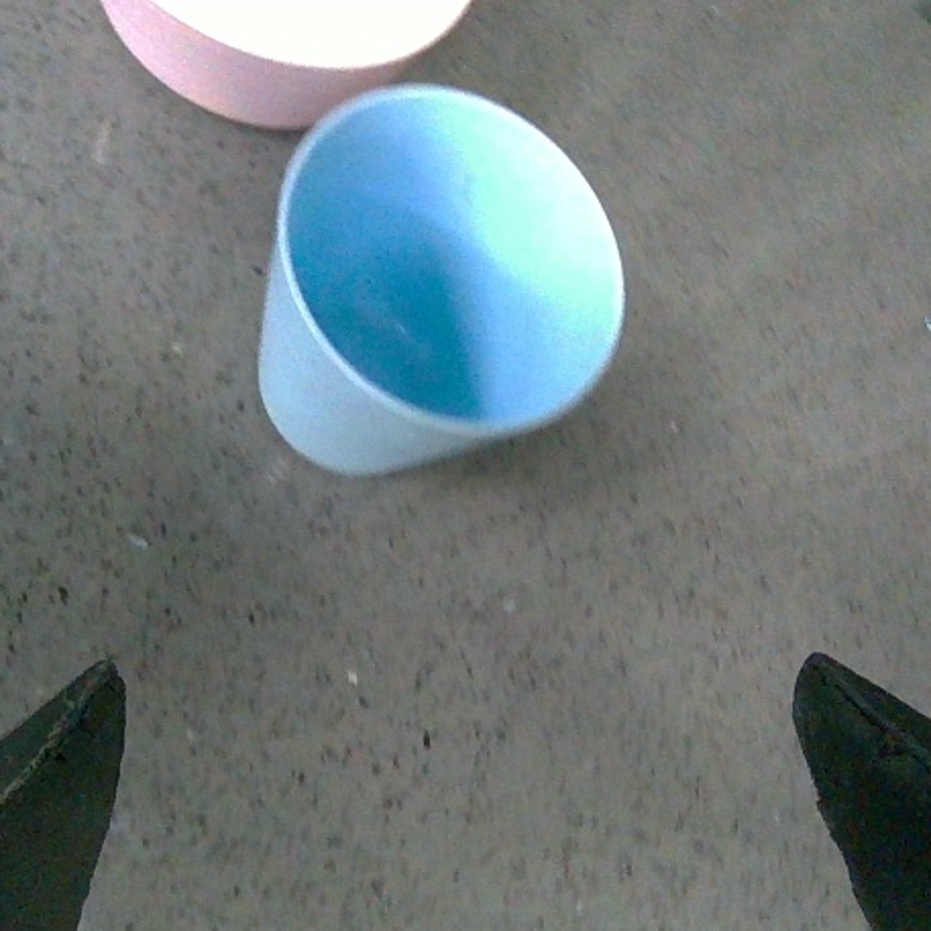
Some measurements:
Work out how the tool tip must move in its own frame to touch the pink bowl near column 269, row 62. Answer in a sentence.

For the jaws to reach the pink bowl near column 269, row 62, they need to travel 1.6 in left, 2.5 in up and 6.4 in forward.

